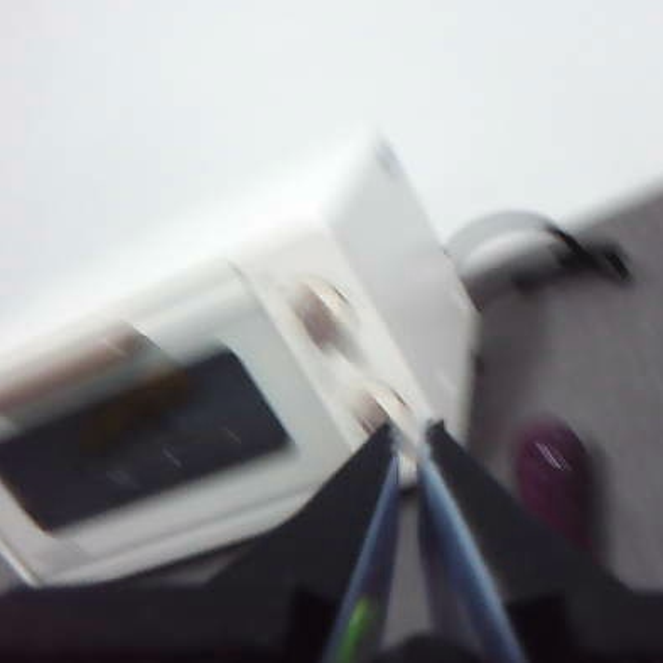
Which direction and how far sideways to align the fingertips with the eggplant near (554, 473)?
Roughly 76 millimetres right for the eggplant near (554, 473).
I need to center on the oven near (203, 398). Shift left or right?
Going by the photo, left.
What vertical offset, in the gripper frame, lies between the eggplant near (554, 473) and the gripper's approach axis?
Shift 170 millimetres down to line up.
Along the gripper's forward direction, how far do the fingertips have left to the eggplant near (554, 473)?
Looks like 236 millimetres.
